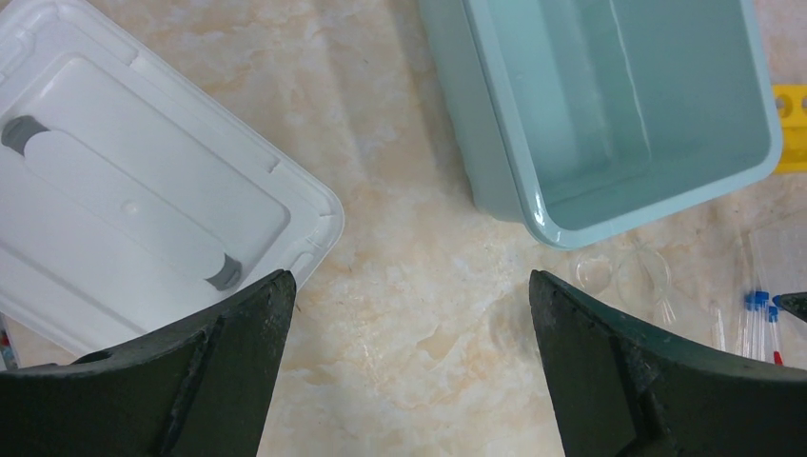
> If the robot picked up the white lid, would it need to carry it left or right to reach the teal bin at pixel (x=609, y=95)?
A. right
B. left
A. right
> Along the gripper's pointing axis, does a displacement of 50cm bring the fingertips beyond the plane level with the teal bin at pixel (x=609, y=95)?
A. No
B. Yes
B. Yes
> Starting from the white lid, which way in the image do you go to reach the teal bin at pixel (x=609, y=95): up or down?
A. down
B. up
B. up
